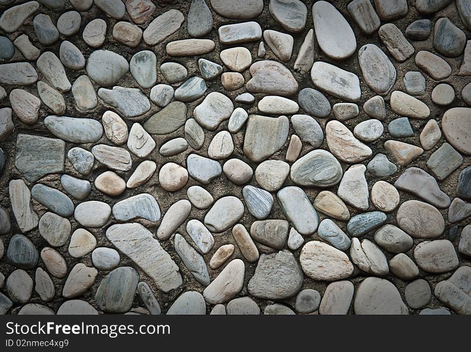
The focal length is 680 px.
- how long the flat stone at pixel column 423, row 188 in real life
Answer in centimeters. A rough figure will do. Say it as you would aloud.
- ten centimetres
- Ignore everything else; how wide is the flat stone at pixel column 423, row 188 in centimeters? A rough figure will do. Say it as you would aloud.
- four centimetres
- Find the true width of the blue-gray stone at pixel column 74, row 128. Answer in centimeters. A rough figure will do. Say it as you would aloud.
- four centimetres
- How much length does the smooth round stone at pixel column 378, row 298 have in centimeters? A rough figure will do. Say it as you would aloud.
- nine centimetres
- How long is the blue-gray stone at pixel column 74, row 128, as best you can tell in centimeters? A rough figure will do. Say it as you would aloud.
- ten centimetres
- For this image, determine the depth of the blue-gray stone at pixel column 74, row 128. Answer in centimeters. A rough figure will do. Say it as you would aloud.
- one hundred seventeen centimetres
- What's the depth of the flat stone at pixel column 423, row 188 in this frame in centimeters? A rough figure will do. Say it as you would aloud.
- one hundred sixteen centimetres
